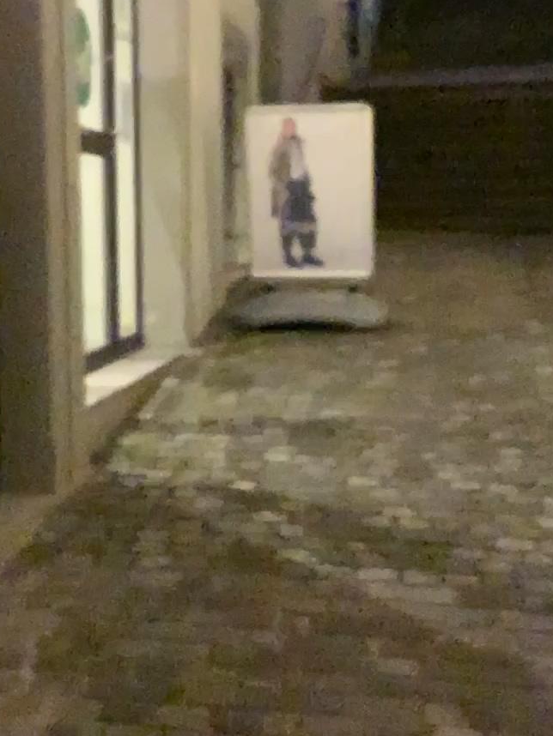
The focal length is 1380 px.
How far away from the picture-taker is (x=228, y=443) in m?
4.73

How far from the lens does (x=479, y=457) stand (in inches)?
181

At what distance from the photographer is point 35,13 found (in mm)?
4142

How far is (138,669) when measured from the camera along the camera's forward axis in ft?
9.62

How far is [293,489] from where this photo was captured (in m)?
4.24

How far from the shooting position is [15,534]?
3.75 m

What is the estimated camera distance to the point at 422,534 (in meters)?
3.85
